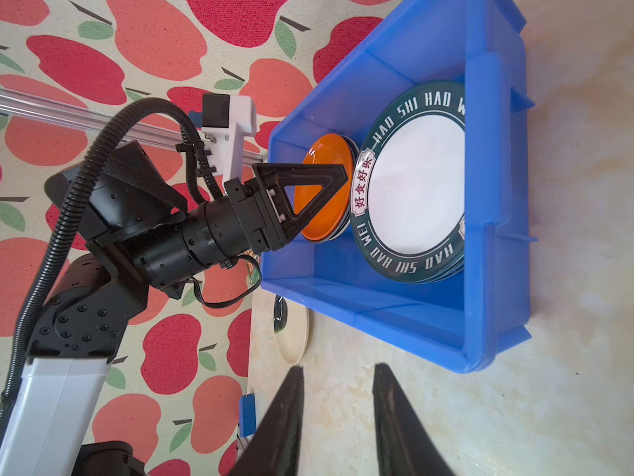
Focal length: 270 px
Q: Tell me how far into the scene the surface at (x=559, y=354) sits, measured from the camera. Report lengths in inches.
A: 7.0
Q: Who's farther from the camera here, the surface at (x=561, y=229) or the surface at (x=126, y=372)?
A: surface at (x=126, y=372)
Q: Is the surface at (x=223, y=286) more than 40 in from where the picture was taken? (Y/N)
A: N
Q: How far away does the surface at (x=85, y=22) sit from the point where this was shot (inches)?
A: 16.9
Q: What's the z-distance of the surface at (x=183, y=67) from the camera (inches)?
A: 19.9
